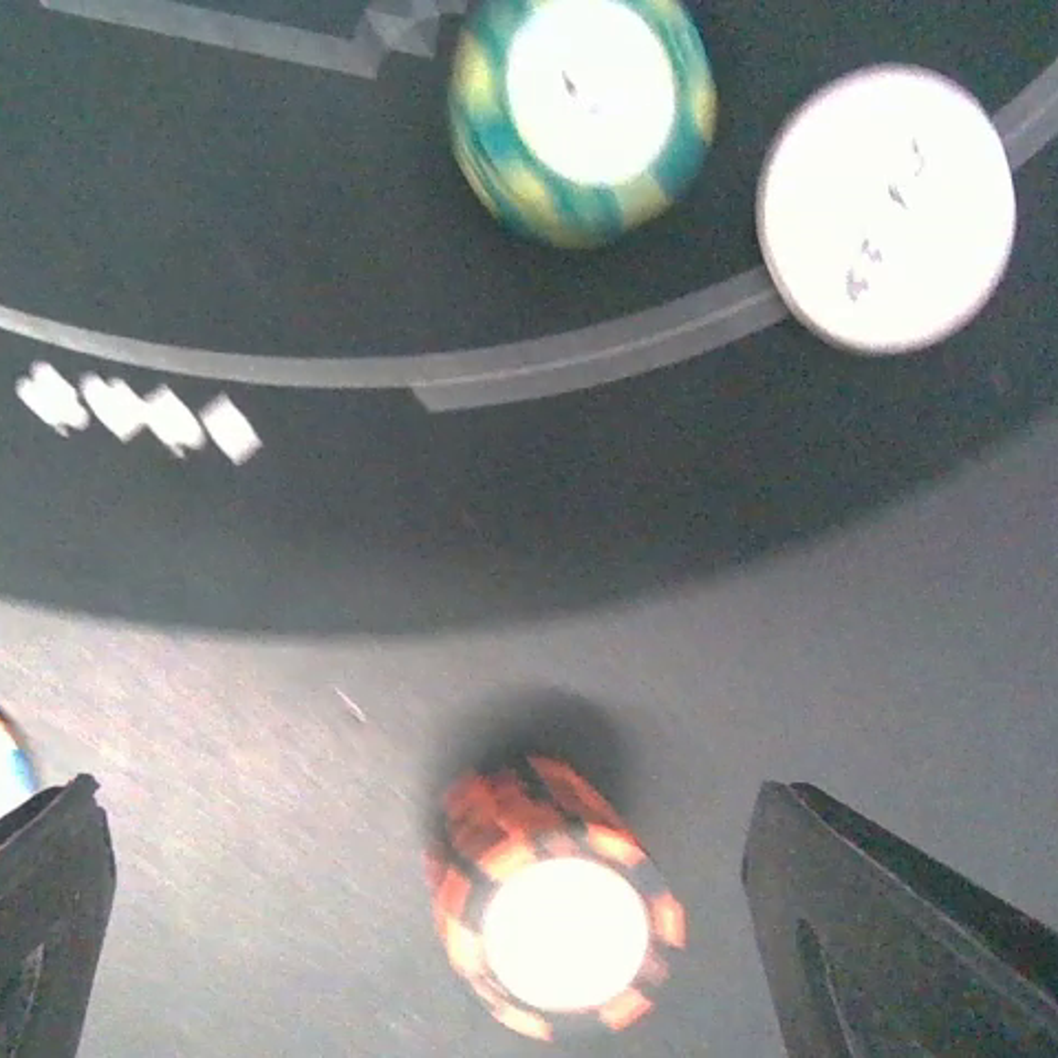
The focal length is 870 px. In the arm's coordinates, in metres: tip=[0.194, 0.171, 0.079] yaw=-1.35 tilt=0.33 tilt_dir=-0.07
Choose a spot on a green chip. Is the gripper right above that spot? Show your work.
Green chip: at (580, 113)
Spot straight below the gripper: (388, 651)
Error right in the image ≈ 0.031 m
Error up in the image ≈ 0.093 m
Image right, in the arm's axes = (cos(yaw), sin(yaw)) = (cos(-1.35), sin(-1.35)) = (0.219, -0.976)
Image up, in the arm's axes = (-sin(yaw), cos(yaw)) = (0.976, 0.219)
Move = error right × image right + error up × image up = 0.031 × (0.219, -0.976) + 0.093 × (0.976, 0.219) = (0.098, -0.010) m
Target = tip + move = (0.194, 0.171) + (0.098, -0.010) = (0.292, 0.161) m
Length of the move = √(0.098² + (-0.010)²) = 0.099 m
Lined up (within 0.02 m)? 0.099 ≥ 0.02, so no
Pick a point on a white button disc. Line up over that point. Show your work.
White button disc: at (887, 210)
Spot straight below the gripper: (388, 651)
Error right in the image ≈ 0.093 m
Error up in the image ≈ 0.083 m
Image right, in the arm's axes = (cos(yaw), sin(yaw)) = (cos(-1.35), sin(-1.35)) = (0.219, -0.976)
Image up, in the arm's axes = (-sin(yaw), cos(yaw)) = (0.976, 0.219)
Move = error right × image right + error up × image up = 0.093 × (0.219, -0.976) + 0.083 × (0.976, 0.219) = (0.101, -0.073) m
Target = tip + move = (0.194, 0.171) + (0.101, -0.073) = (0.295, 0.098) m
Length of the move = √(0.101² + (-0.073)²) = 0.125 m
Lined up before the move (within 0.02 m)? 0.125 ≥ 0.02, so no
